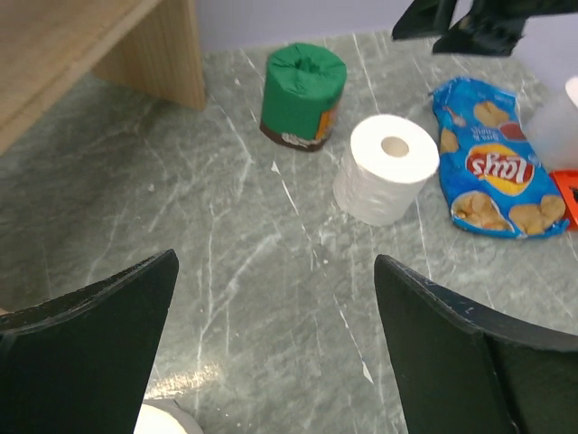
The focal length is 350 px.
The distance between the camera and the spot at (209, 15) comes out to sixty centimetres.
The spot at (252, 137) lies at roughly fifty-five centimetres from the camera.
The spot at (279, 118) sits fifty-one centimetres from the camera.
From the camera's viewpoint, the closer of the spot at (16, 152) and the spot at (401, 103) is the spot at (16, 152).
Between the spot at (442, 172) and the spot at (31, 353), the one closer to the camera is the spot at (31, 353).
